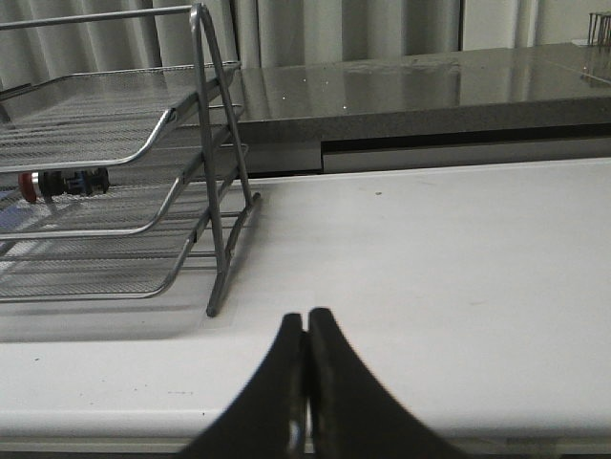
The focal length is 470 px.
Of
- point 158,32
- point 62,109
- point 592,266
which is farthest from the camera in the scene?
point 158,32

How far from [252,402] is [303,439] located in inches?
0.43

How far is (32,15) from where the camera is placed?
4.227 ft

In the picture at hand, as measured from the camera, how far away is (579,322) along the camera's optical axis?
0.40 metres

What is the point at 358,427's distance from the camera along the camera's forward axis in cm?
6.6

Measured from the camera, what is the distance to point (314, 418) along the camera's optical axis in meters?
0.09

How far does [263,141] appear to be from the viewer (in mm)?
742

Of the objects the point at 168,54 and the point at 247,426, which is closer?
the point at 247,426

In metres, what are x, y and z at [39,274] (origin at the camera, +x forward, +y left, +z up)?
(0.538, 0.298, -0.064)

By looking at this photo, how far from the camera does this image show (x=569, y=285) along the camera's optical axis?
1.457 ft

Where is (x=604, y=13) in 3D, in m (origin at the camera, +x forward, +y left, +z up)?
(1.131, -0.724, 0.489)

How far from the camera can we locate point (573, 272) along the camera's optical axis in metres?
0.46

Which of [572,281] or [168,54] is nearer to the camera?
[572,281]

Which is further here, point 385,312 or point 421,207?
point 421,207

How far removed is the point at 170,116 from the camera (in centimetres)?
39.5

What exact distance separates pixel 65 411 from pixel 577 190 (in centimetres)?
63.1

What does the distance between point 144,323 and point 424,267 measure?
284 millimetres

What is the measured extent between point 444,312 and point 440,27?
3.316 feet

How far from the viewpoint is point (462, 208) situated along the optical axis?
0.61 m

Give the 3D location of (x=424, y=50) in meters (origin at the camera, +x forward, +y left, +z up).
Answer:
(1.269, -0.327, 0.451)

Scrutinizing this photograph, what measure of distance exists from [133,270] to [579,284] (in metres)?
0.46

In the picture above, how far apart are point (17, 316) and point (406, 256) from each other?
1.332ft

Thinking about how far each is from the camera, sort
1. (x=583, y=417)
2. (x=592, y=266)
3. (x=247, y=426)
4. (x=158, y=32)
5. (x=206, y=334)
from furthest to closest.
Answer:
(x=158, y=32) → (x=592, y=266) → (x=206, y=334) → (x=583, y=417) → (x=247, y=426)
